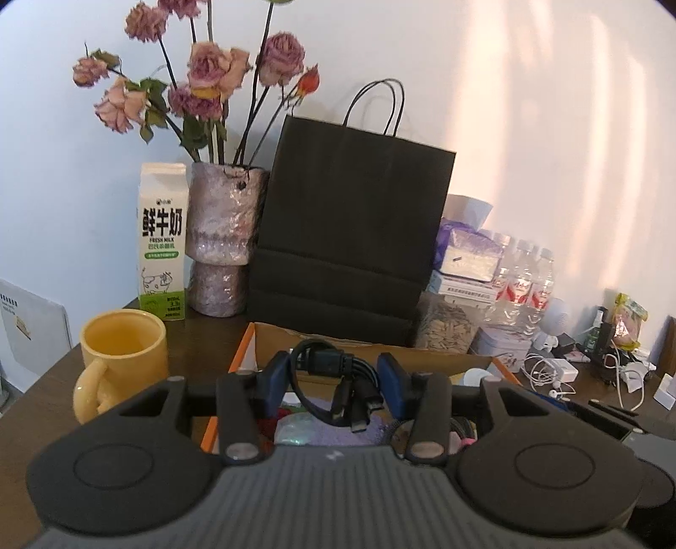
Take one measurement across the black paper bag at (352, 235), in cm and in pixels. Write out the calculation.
True size ≈ 25.7 cm
Edges: (261, 215), (433, 254)
Size in the image = √((433 - 261)² + (254 - 215)²) = 176 px
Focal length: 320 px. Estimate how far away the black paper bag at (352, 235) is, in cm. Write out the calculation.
Distance from the camera = focal length · true size / size in the image = 320 · 25.7 / 176 = 46.7 cm
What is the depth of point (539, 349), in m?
0.59
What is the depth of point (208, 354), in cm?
39.3
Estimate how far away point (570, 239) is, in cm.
56.4
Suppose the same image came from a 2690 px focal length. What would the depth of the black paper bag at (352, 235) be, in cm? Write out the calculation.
Distance from the camera = focal length · true size / size in the image = 2690 · 25.7 / 176 = 392.8 cm
